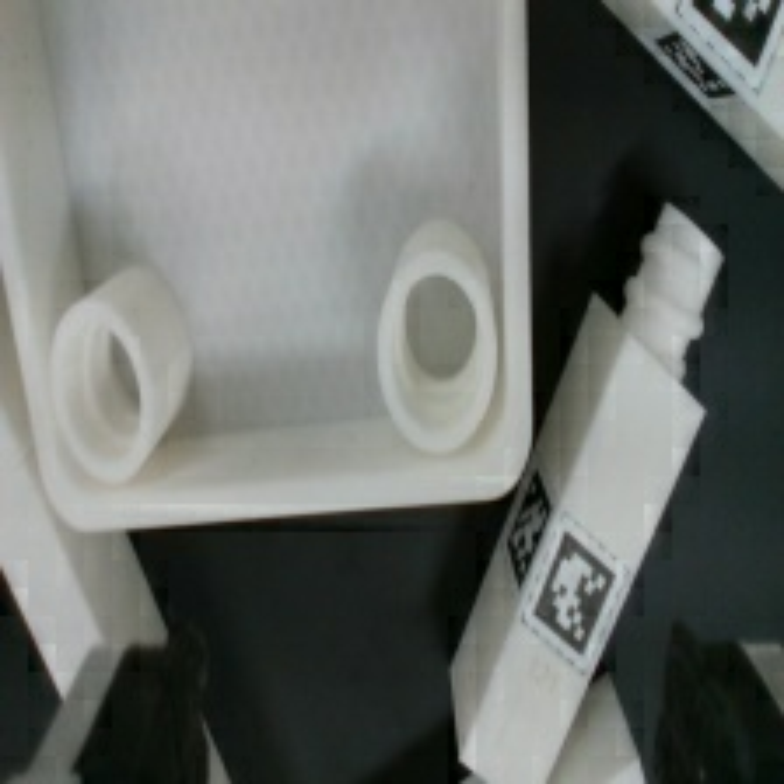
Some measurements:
Width across the black-and-white tag at (572, 593), please. A rough figure will do. Answer: 3 centimeters
In this picture, how far from the camera is the black-and-white tag at (572, 593)? A rough figure will do. Answer: 19 centimeters
